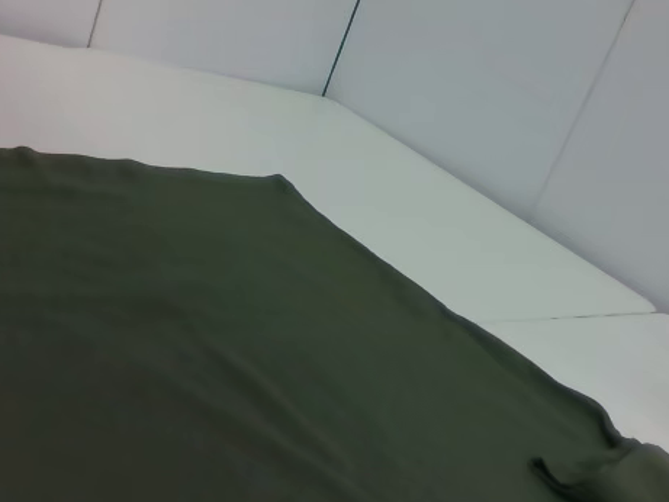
Query: Where along the depth axis is point (325, 469), counting from the camera?
Result: Maybe 16.8 inches.
Query: Guess how far point (409, 92) is from the lens.
Result: It's roughly 45.3 inches from the lens.
Query: At what distance from the camera does point (353, 34) appear?
Result: The camera is 47.5 inches from point (353, 34).
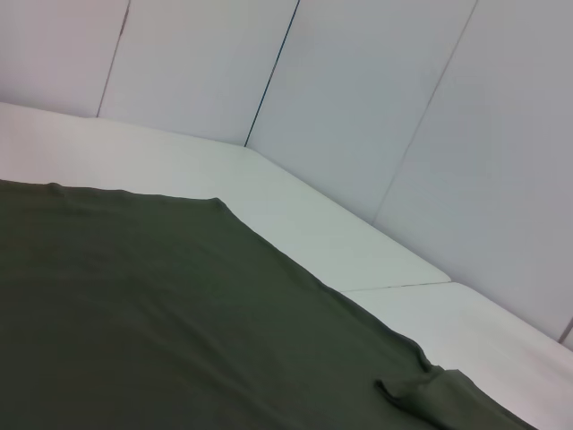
Query: Where along the depth axis is point (110, 169), counting from the camera?
Result: Maybe 29.6 inches.
Query: Guess how far point (295, 48) is from the lens.
Result: It's roughly 45.1 inches from the lens.
Query: At what distance from the camera does point (245, 106) appear?
Result: The camera is 46.4 inches from point (245, 106).
